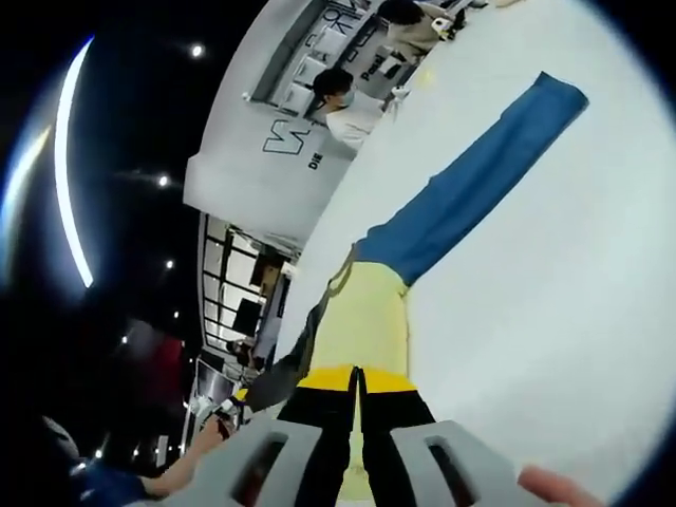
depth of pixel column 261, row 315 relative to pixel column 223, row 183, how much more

0.58 meters

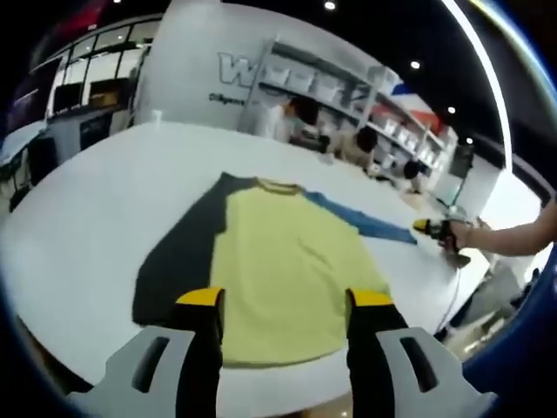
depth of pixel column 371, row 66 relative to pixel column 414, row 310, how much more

2.02 meters

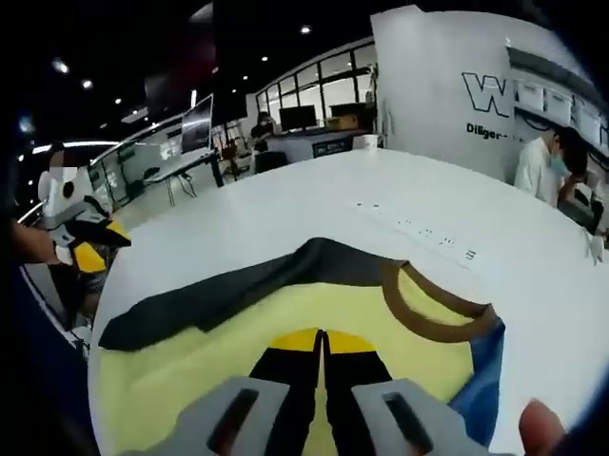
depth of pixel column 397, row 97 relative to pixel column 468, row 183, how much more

1.40 meters

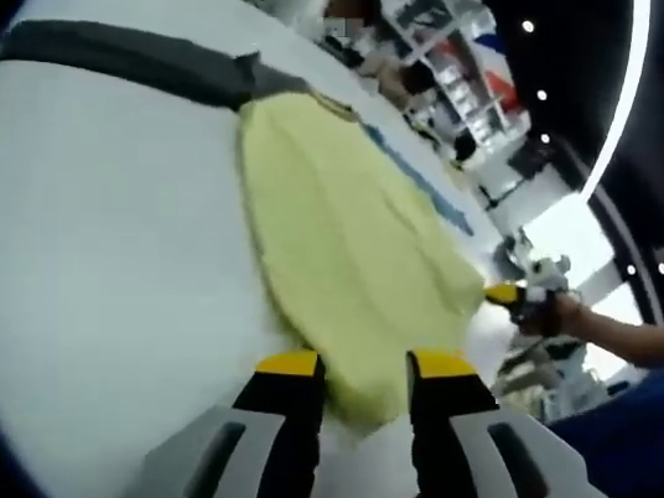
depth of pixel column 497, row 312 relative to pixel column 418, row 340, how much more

0.23 meters

